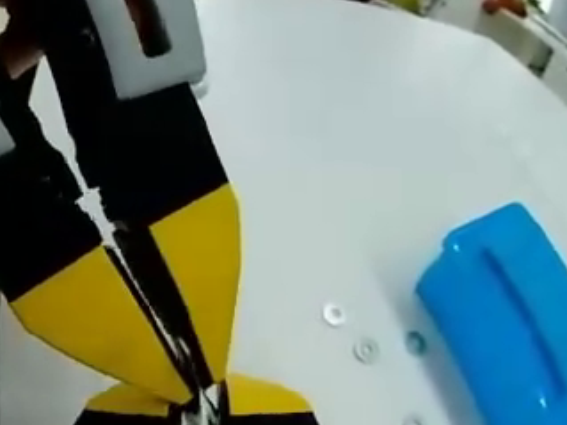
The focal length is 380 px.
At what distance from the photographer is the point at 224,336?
0.260ft

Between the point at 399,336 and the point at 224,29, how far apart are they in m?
0.430

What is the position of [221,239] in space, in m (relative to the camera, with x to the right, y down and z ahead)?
(-0.012, 0.005, 0.074)

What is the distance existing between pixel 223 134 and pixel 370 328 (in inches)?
7.56

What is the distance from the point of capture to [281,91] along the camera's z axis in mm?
380

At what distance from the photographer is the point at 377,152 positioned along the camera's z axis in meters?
0.349

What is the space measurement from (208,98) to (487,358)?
1.031ft

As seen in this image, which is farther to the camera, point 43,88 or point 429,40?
point 429,40

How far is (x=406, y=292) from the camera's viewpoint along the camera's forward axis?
0.250 metres

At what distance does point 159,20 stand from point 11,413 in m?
0.187

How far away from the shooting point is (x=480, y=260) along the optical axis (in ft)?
0.937

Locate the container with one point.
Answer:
(518,326)

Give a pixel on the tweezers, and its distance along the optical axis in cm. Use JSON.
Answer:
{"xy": [157, 296], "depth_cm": 7.3}

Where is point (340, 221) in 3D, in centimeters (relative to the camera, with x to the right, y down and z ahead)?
(4.2, 0.7, 27.7)

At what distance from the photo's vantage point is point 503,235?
28.0 cm

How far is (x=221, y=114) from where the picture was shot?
0.325 metres

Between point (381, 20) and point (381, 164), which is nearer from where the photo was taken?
point (381, 164)

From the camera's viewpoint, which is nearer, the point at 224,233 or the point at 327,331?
the point at 224,233

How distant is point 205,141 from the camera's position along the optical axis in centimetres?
7.1
